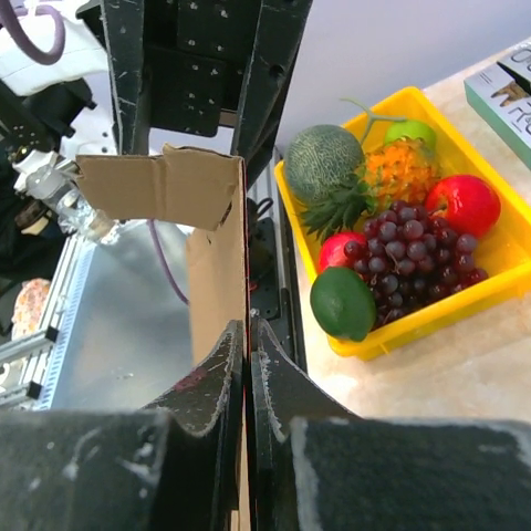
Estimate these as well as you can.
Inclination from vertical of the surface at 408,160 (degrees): 62 deg
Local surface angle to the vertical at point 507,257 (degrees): 82 deg
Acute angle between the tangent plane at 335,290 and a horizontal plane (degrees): 11 deg
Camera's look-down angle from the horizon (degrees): 43 deg
